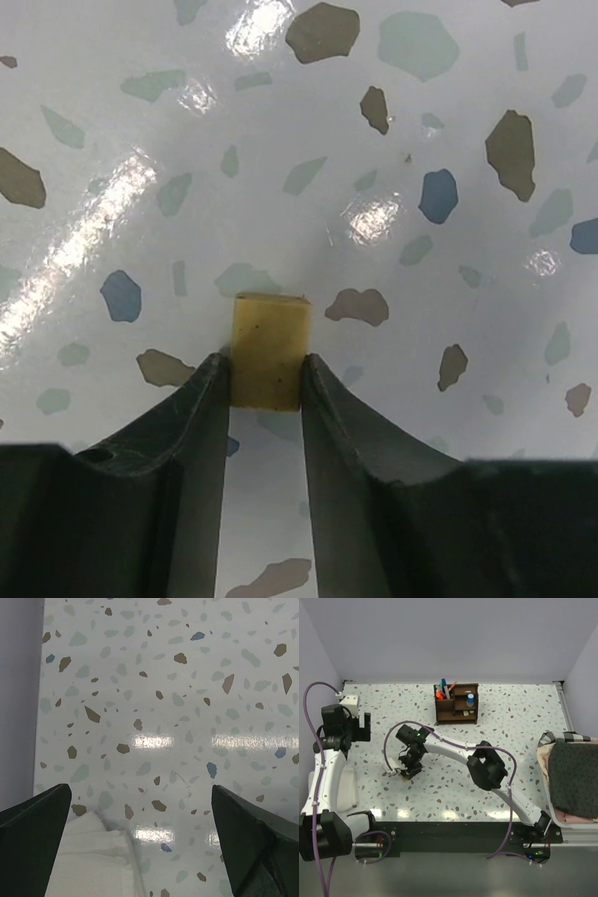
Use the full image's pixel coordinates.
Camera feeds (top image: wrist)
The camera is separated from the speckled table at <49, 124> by one hundred thirty-seven millimetres.
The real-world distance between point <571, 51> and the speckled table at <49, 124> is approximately one hundred fifty-four millimetres.
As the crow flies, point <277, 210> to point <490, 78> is seventy-three millimetres.
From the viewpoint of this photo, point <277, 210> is one hundred forty-seven millimetres away.
